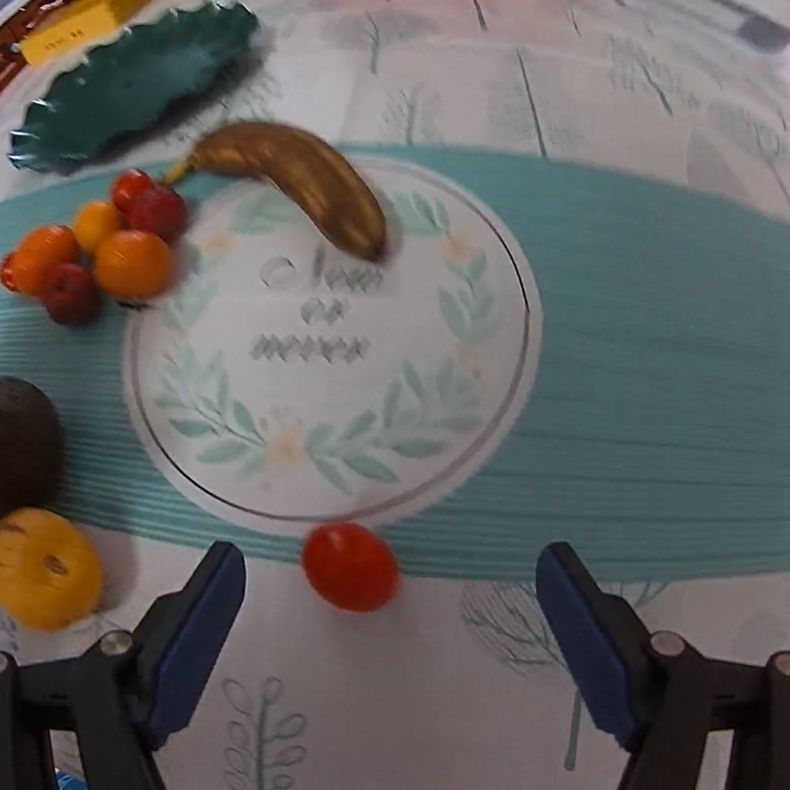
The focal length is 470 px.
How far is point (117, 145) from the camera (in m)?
0.263
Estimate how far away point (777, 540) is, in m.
0.167
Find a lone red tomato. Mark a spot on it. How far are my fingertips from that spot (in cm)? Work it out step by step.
Where the fingertips would meet: pixel (394, 551), depth ~ 12.9 cm
Lone red tomato: pixel (351, 566), depth ~ 15.4 cm
Forward = object depth - fingertip depth = 15.4 - 12.9 = 2.5 cm
Right of the fingertips ~ -1.4 cm
Down from the fingertips ~ 1.3 cm
Total distance = sqrt(forward**2 + right**2 + down**2) = sqrt(2.5**2 + (-1.4)**2 + 1.3**2) = 3.1 cm
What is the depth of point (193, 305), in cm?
21.5
